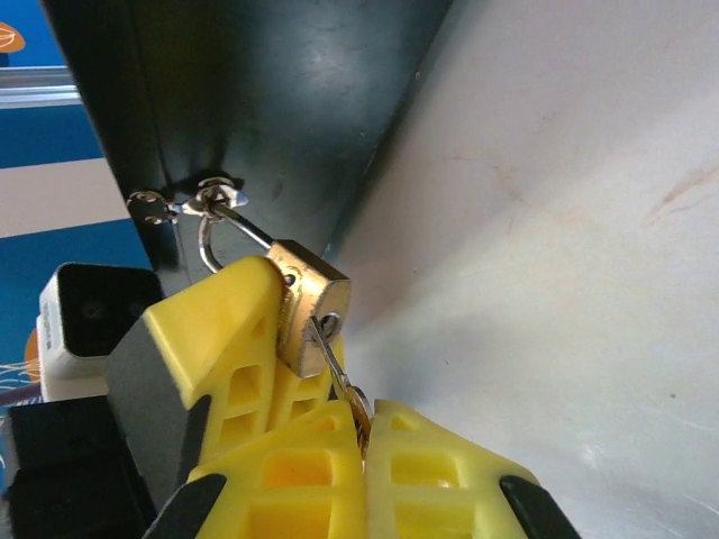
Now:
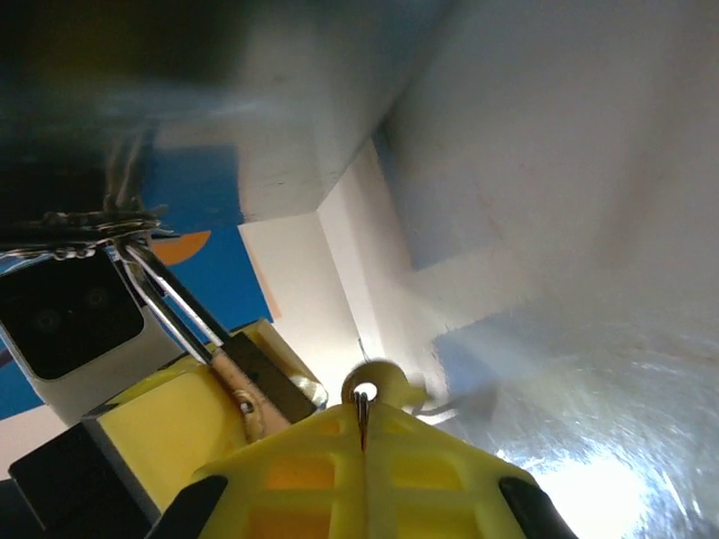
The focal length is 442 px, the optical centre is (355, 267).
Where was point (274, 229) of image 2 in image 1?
hidden
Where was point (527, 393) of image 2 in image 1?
[551, 360]
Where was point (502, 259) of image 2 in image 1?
[520, 224]
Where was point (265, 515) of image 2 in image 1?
on the gripper
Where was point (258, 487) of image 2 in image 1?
on the gripper
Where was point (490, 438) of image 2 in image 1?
hidden
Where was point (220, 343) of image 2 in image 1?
moved
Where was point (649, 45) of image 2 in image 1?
out of view
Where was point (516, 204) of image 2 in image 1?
[535, 159]
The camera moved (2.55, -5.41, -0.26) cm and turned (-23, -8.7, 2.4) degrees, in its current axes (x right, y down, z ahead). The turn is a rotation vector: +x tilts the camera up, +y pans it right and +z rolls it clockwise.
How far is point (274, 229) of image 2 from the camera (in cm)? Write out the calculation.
In image 1: hidden, so can't triangulate
Depth by eye ~ 71.2 cm
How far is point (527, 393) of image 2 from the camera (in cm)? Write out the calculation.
In image 1: (551, 360)
Lens distortion: small
Corrected for the turn = (551, 360) rotated by (23, 8.7, -2.4) degrees = (639, 169)
Parallax in y = 169 - 393 = -224 px
Pixels from centre = 169 - 267 = -98 px
Depth = (focal length * move down - pixels from centre * move ahead) / parallax = (442 * (-5.41) - (-98) * (-0.26)) / (-224) = (-2391.22 - 25.48) / (-224) = -2416.7 / (-224) = 10.8 cm
